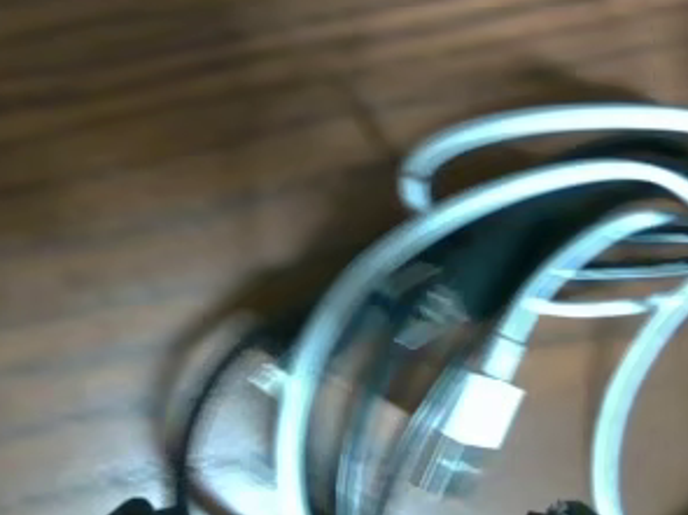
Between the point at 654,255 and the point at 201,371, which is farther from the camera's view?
the point at 654,255

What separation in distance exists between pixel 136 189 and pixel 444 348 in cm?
7.3

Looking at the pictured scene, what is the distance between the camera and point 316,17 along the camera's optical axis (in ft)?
0.497

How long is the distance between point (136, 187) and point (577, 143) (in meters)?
0.096

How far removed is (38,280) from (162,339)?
25 mm

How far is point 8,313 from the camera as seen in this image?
0.464 ft

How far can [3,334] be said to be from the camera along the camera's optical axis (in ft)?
0.464

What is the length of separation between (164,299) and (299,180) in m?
0.036

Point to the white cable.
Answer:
(586, 124)

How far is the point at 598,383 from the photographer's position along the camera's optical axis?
0.180m

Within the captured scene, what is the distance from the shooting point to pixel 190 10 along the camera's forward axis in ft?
0.475

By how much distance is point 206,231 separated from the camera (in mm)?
150

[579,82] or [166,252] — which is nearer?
[166,252]

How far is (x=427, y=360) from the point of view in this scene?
166 mm

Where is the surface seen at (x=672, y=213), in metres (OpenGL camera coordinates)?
(0.071, 0.010, -0.163)

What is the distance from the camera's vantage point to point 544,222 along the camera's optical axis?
0.514 ft

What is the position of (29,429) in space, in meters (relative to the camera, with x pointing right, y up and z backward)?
(-0.060, -0.033, -0.144)

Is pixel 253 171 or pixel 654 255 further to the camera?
pixel 654 255
